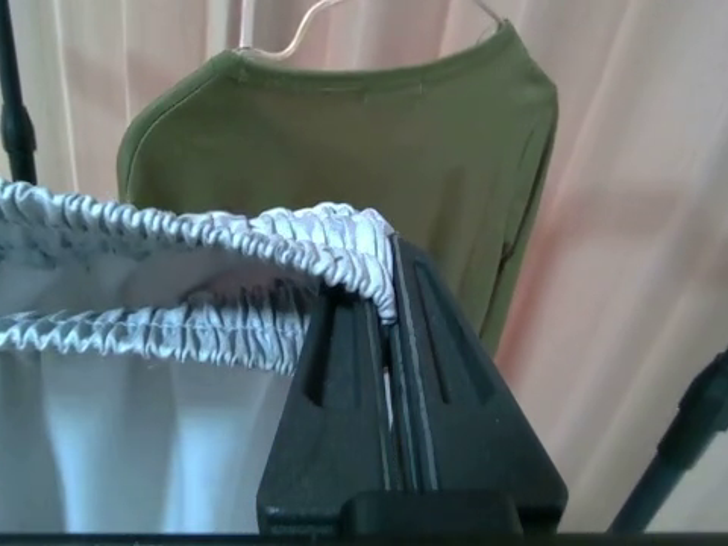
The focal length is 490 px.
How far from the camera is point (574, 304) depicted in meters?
0.623

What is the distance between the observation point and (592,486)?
2.484 feet

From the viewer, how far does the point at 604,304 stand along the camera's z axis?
0.612 m

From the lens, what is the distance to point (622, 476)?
0.734 m

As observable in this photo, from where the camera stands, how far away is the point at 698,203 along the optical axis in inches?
20.68

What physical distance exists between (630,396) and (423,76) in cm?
54.3

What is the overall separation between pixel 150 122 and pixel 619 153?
0.455m

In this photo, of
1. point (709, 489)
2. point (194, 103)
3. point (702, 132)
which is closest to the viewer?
point (194, 103)

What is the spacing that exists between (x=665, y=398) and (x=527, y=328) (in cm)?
19.8

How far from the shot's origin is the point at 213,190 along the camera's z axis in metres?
0.349

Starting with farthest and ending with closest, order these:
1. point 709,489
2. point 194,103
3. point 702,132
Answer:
point 709,489 → point 702,132 → point 194,103

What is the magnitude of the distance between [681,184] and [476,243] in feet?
0.873

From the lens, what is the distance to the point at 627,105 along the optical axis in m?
0.496

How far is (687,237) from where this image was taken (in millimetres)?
545

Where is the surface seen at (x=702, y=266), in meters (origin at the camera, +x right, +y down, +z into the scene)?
(0.373, -0.008, 0.555)

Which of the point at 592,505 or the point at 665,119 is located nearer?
the point at 665,119

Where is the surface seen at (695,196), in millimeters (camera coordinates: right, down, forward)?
(343, -80, 523)

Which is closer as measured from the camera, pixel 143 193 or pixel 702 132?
pixel 143 193

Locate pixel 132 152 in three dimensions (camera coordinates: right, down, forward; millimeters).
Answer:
(-147, -77, 308)

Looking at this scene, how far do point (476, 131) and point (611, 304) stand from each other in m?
0.360

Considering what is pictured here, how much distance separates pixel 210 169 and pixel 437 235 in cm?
18.7

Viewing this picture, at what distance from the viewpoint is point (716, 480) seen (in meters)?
0.692
